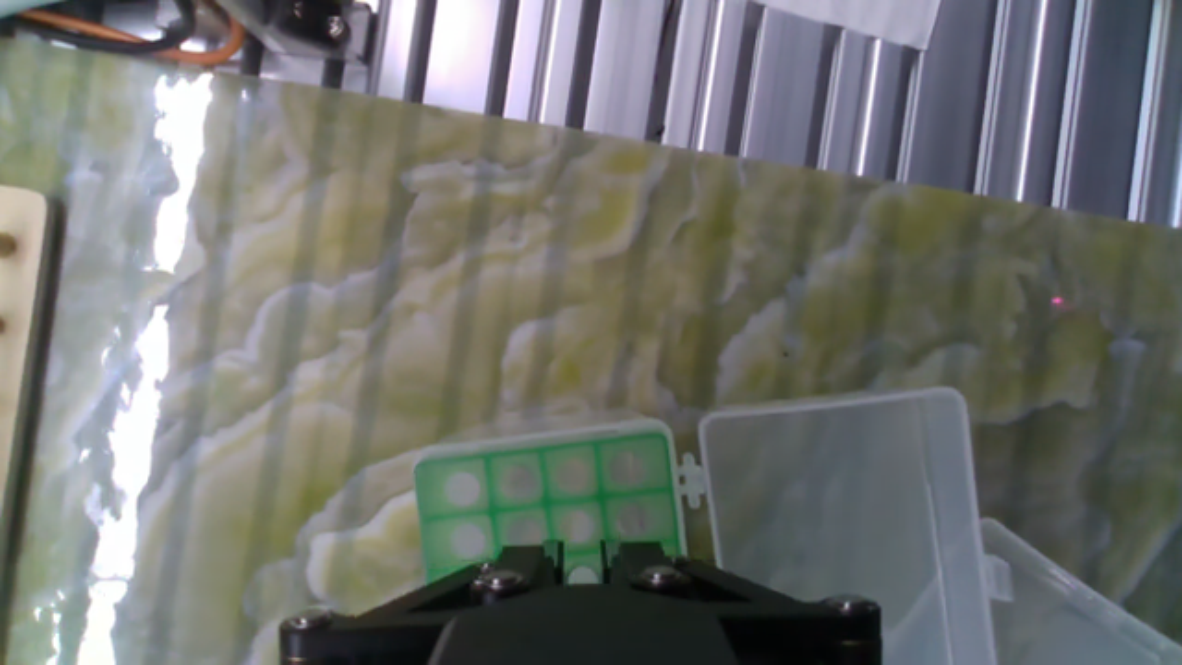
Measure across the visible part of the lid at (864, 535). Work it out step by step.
Real size ~ 12.5 cm
Endpoints: (718, 552), (978, 523)
Size in pixels = sqrt((978 - 718)**2 + (552 - 523)**2) = 262 px
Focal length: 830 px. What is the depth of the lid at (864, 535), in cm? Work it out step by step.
Depth = focal length * real size / size in pixels = 830 * 12.5 / 262 = 39.6 cm
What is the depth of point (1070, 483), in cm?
40.8
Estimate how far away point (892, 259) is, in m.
0.409
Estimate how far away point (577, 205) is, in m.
0.406
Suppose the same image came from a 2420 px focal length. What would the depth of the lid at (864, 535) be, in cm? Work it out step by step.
Depth = focal length * real size / size in pixels = 2420 * 12.5 / 262 = 115.5 cm
